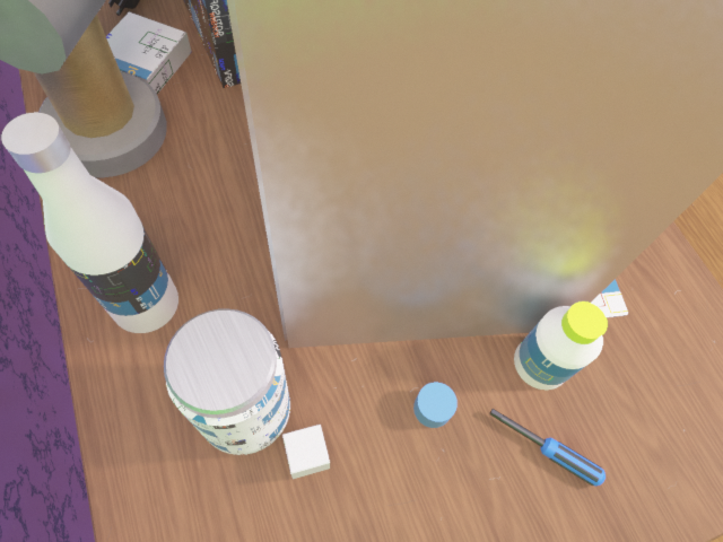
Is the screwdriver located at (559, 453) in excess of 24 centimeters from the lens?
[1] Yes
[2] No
[1]
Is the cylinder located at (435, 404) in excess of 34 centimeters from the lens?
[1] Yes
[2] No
[1]
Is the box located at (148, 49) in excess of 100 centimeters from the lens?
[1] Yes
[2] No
[2]
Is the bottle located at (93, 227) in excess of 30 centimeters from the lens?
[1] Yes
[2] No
[1]
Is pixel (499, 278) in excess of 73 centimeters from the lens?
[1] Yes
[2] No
[2]
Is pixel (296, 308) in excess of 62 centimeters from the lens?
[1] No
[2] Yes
[1]
